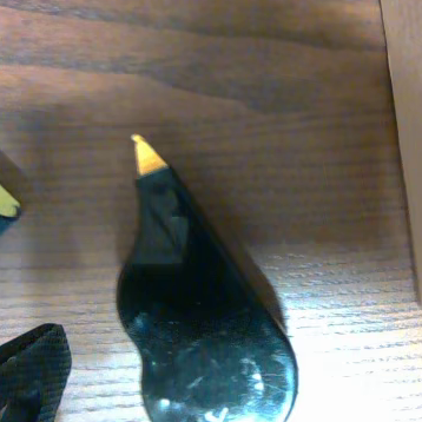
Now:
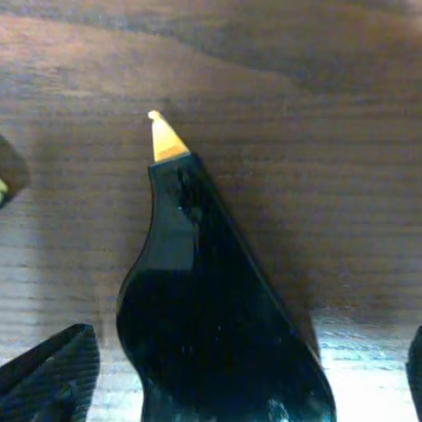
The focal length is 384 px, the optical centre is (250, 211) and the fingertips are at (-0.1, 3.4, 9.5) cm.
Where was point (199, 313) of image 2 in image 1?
[183, 296]
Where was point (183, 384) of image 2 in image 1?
[173, 351]
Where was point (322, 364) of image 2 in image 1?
[287, 333]
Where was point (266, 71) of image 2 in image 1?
[225, 98]
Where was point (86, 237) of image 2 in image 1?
[85, 240]
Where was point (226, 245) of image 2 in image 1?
[202, 241]
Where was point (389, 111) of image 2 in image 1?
[324, 124]
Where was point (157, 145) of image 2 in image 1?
[140, 162]
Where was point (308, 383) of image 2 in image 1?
[273, 343]
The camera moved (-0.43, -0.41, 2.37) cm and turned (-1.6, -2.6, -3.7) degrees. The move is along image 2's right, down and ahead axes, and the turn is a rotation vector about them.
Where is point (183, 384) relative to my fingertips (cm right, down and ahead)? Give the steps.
Same point in image 1: (173, 351)
Lens distortion: small
Without the rotation = (173, 351) rotated by (1.6, 2.6, 3.7) degrees = (183, 333)
Disparity in y = 333 − 384 = -51 px
Pixels from centre = 333 − 211 = 122 px
Depth = (focal length × move down − pixels from centre × move ahead) / disparity = (384 × (-0.41) − 122 × 2.37) / (-51) = (-157.44 − 289.14) / (-51) = -446.58 / (-51) = 8.8 cm
Right of the camera = (x − centre x) × depth / focal length = (183 − 250) × 8.8 / 384 = -1.5 cm
Down from the camera = (y − centre y) × depth / focal length = (384 − 211) × 8.8 / 384 = 4.0 cm
From the fingertips = (right, down, depth) − fingertips = (-1.5, 4.0, 8.8) − (-0.1, 3.4, 9.5) = (-1.4, 0.6, -0.7) cm
Would the fingertips close on that exact spot? yes
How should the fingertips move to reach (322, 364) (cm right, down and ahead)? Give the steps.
Same point in image 1: (287, 333)
Lens distortion: small
Without the rotation = (287, 333) rotated by (1.6, 2.6, 3.7) degrees = (297, 325)
Disparity in y = 325 − 364 = -39 px
Pixels from centre = 325 − 211 = 114 px
Depth = (focal length × move down − pixels from centre × move ahead) / disparity = (384 × (-0.41) − 114 × 2.37) / (-39) = (-157.44 − 270.18) / (-39) = -427.62 / (-39) = 11.0 cm
Right of the camera = (x − centre x) × depth / focal length = (322 − 250) × 11.0 / 384 = 2.1 cm
Down from the camera = (y − centre y) × depth / focal length = (364 − 211) × 11.0 / 384 = 4.4 cm
From the fingertips = (right, down, depth) − fingertips = (2.1, 4.4, 11.0) − (-0.1, 3.4, 9.5) = (2.2, 1.0, 1.5) cm
Would the fingertips close on that exact spot? maybe
